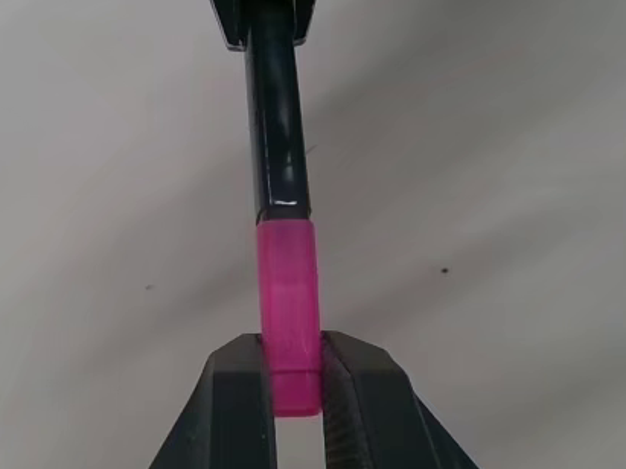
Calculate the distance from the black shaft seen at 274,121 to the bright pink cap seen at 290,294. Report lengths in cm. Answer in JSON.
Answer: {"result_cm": 3}
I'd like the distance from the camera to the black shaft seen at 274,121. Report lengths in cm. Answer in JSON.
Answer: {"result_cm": 11}
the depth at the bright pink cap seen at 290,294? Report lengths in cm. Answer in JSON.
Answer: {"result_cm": 10}
